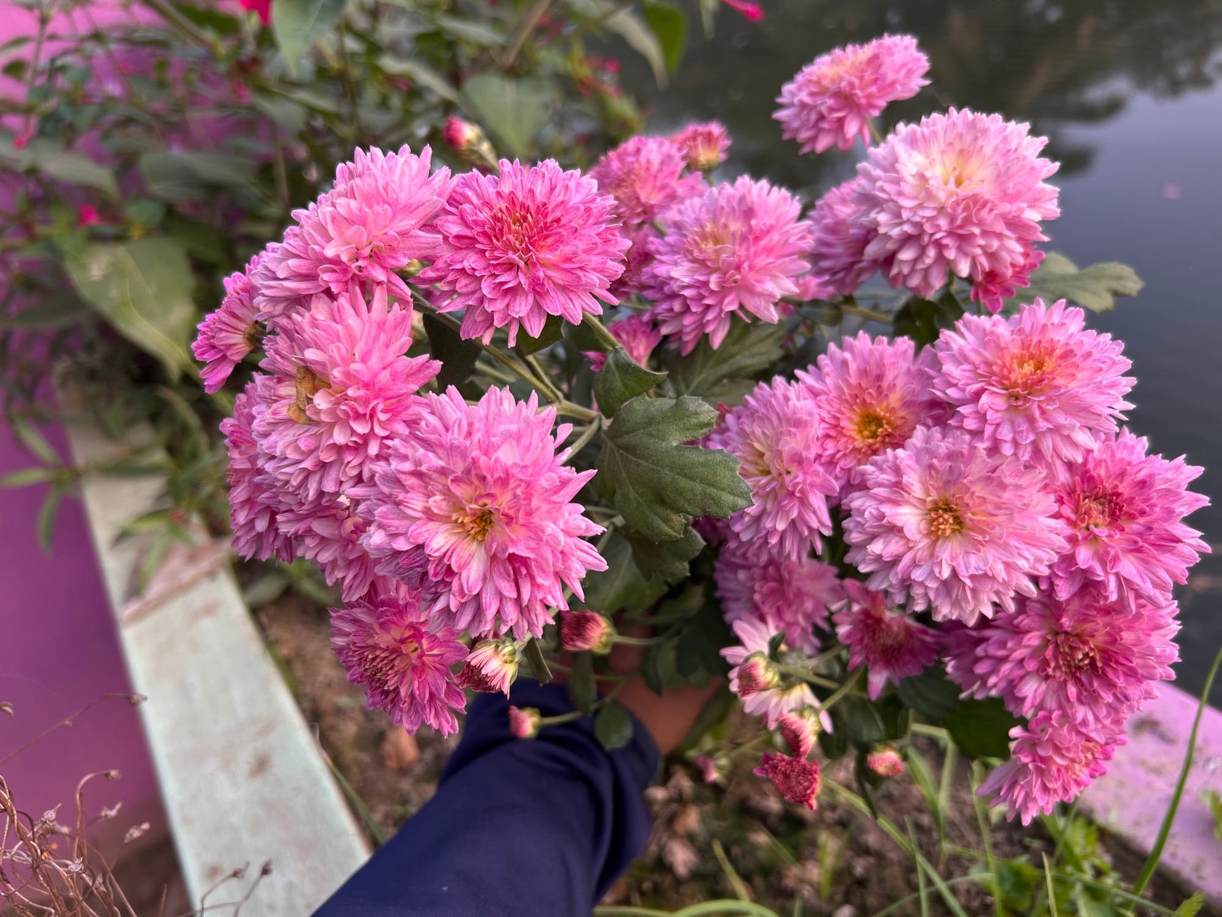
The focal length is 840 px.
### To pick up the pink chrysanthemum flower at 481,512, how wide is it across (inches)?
2.7 in

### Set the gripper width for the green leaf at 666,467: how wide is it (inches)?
1.7 in

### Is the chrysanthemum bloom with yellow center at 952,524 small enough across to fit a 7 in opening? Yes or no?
yes

